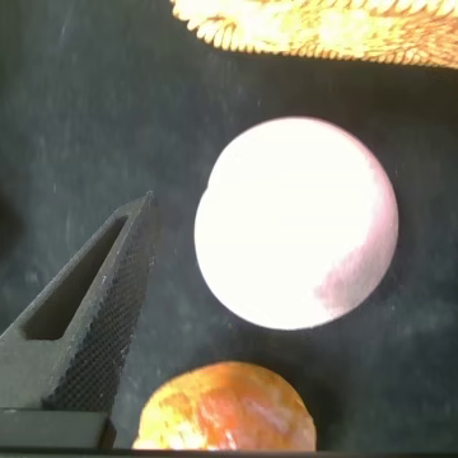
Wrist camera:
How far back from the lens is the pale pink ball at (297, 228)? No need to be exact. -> The pale pink ball at (297, 228) is at a depth of 12 centimetres.
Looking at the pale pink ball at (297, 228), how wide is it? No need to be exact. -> Measured across, the pale pink ball at (297, 228) comes to 6 centimetres.
